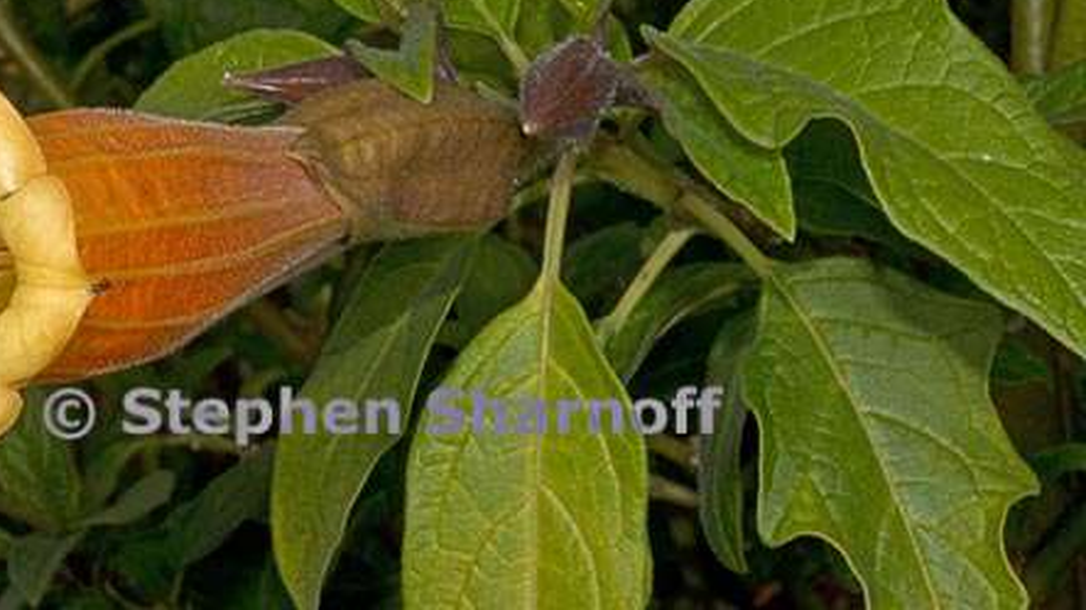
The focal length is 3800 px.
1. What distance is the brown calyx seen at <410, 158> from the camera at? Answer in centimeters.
Maybe 71.1 centimeters.
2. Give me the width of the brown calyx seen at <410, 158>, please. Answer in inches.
I'd say 1.2 inches.
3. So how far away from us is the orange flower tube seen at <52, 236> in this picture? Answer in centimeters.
Depth: 66.0 centimeters.
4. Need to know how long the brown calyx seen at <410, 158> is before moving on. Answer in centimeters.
around 4.5 centimeters
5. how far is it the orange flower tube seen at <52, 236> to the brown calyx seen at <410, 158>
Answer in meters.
It comes to 0.082 meters.
